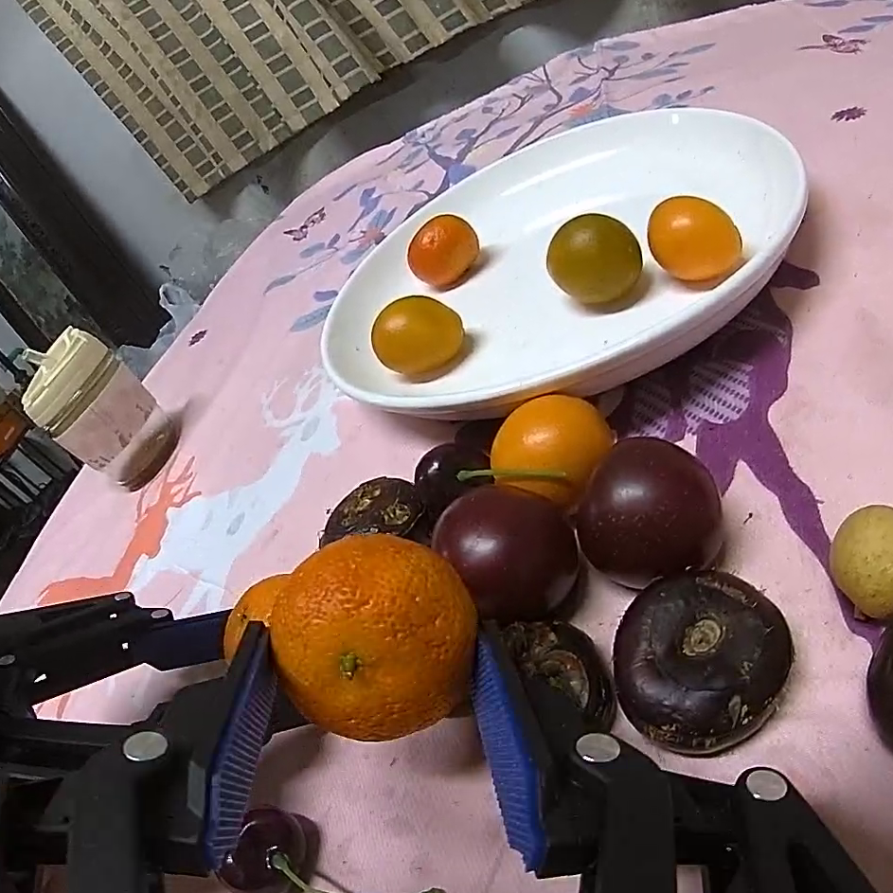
the orange fruit at 372,624 span across: 4.1 centimetres
camera range to the white plate: 23.9 centimetres
distant one of the orange fruit at 372,624, the dark cherry at 273,830: The dark cherry
